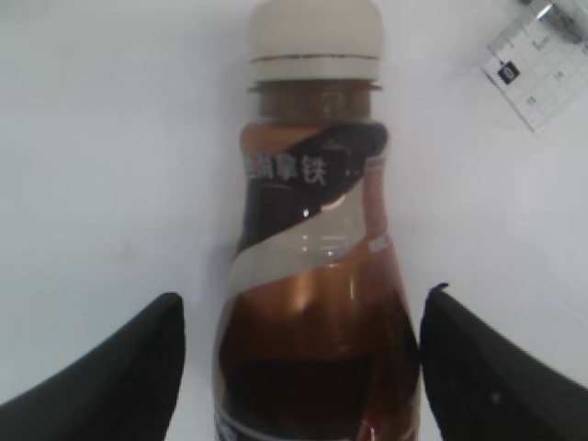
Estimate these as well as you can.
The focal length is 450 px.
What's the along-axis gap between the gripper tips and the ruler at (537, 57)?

Roughly 42 millimeters ahead of the tips.

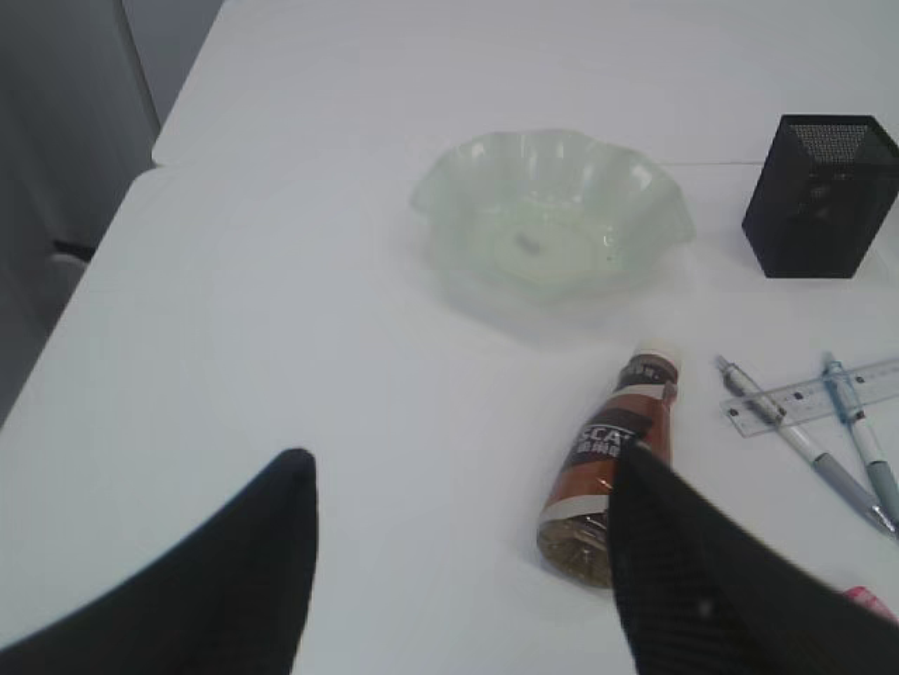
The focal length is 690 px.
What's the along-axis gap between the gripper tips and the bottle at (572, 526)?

Roughly 195 millimeters ahead of the tips.

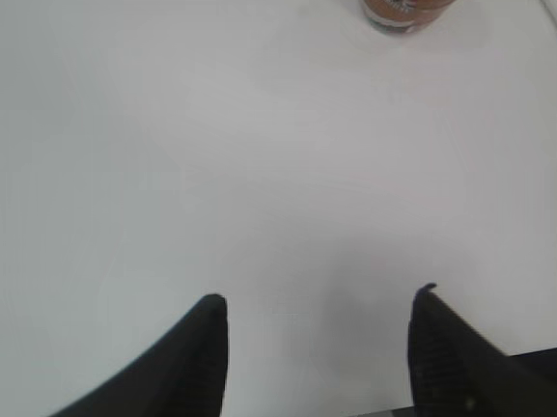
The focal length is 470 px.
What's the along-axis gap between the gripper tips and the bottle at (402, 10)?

Roughly 192 millimeters ahead of the tips.

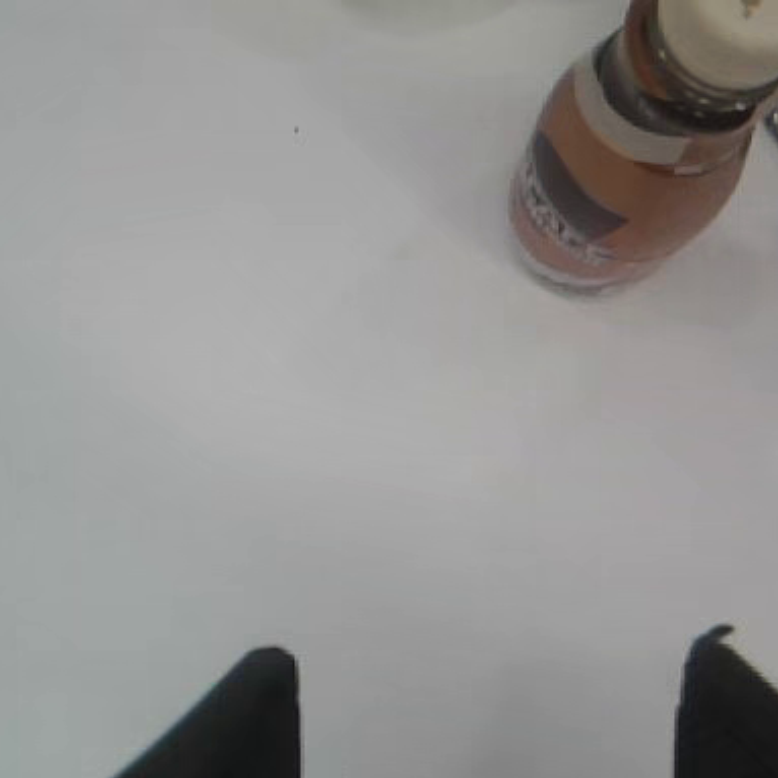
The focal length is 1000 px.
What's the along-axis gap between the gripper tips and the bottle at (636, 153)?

Roughly 147 millimeters ahead of the tips.

